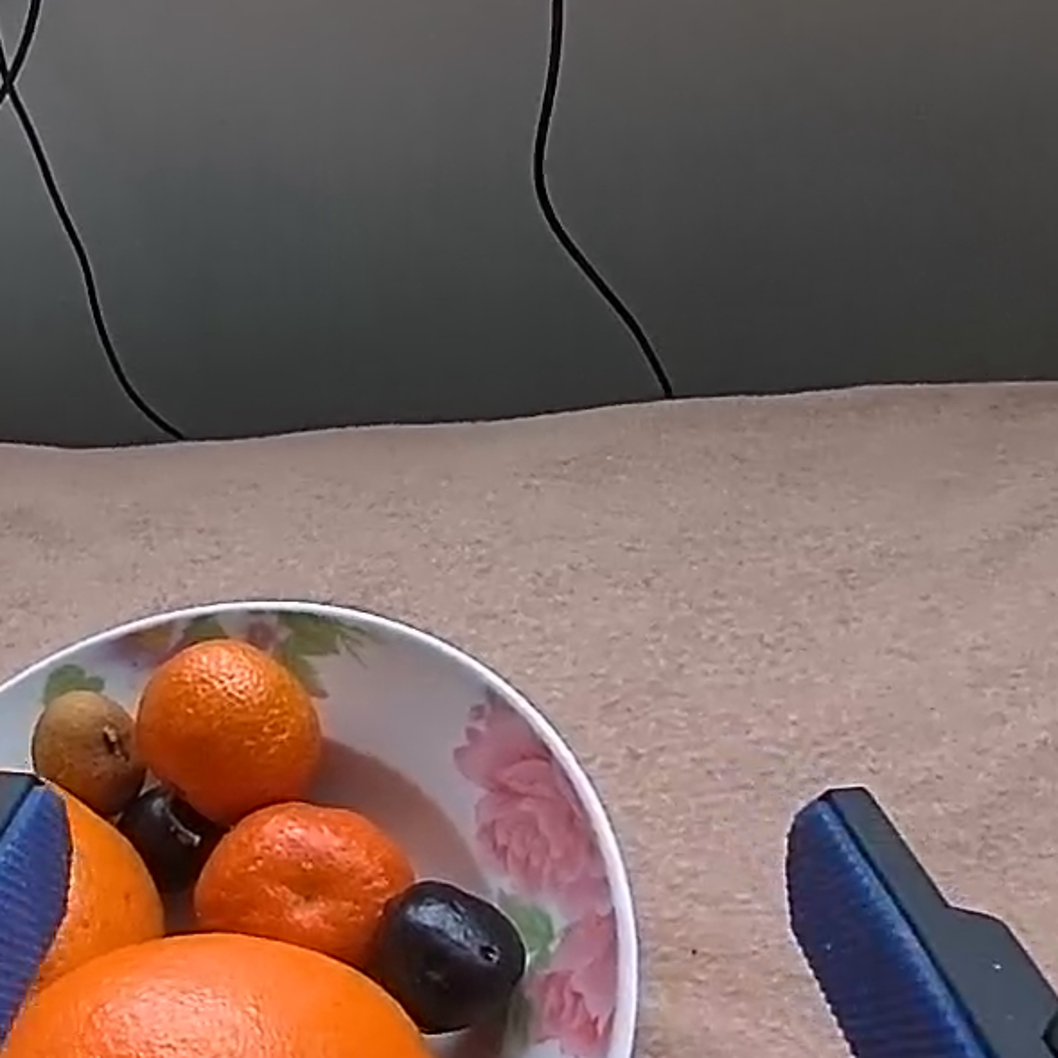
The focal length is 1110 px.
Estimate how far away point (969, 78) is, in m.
0.33
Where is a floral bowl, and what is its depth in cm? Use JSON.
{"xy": [437, 744], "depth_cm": 21.3}
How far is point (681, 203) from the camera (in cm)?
39.3
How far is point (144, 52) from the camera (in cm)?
40.1
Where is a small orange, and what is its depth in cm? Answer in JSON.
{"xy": [229, 728], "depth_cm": 20.0}
